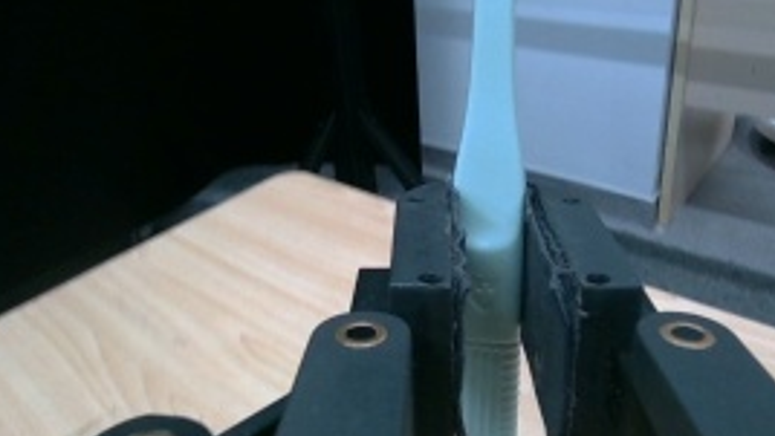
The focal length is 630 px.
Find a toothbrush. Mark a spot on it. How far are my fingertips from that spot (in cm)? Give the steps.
Where the fingertips would meet: at (485, 233), depth ≈ 11.2 cm
Toothbrush: at (490, 174), depth ≈ 10.1 cm
Ahead = object depth - fingertip depth = 10.1 - 11.2 = -1.1 cm
Right of the fingertips ≈ 0.0 cm
Down from the fingertips ≈ -1.0 cm
Straight-line distance = √(ahead² + right² + down²) = √((-1.1)² + 0.0² + (-1.0)²) = 1.5 cm
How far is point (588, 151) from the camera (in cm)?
153.4
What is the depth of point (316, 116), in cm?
161.4
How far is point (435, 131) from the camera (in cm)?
173.6
